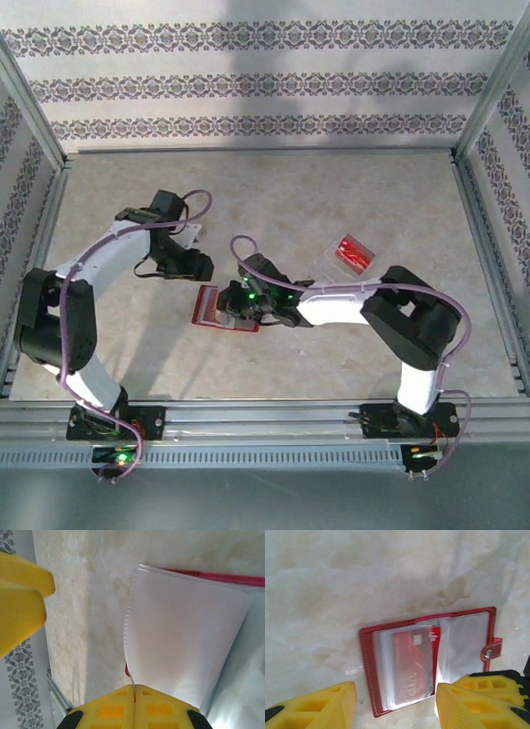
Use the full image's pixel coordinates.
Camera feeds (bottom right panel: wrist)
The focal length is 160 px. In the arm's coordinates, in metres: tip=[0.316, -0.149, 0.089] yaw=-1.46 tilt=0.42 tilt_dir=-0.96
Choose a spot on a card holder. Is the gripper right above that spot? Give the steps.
Card holder: at (368, 666)
Where the gripper would land: (368, 647)
Error right in the picture ≈ 0.000 m
Error up in the picture ≈ -0.021 m
Picture right, in the arm's axes = (cos(yaw), sin(yaw)) = (cos(-1.46), sin(-1.46)) = (0.111, -0.994)
Picture up, in the arm's axes = (-sin(yaw), cos(yaw)) = (0.994, 0.111)
Move = error right × picture right + error up × picture up = 0.000 × (0.111, -0.994) + (-0.021) × (0.994, 0.111) = (-0.021, -0.002) m
New position = tip + move = (0.316, -0.149) + (-0.021, -0.002) = (0.295, -0.151) m
Distance to move = √((-0.021)² + (-0.002)²) = 0.021 m
Lined up (within 0.02 m)? 0.021 ≥ 0.02, so no
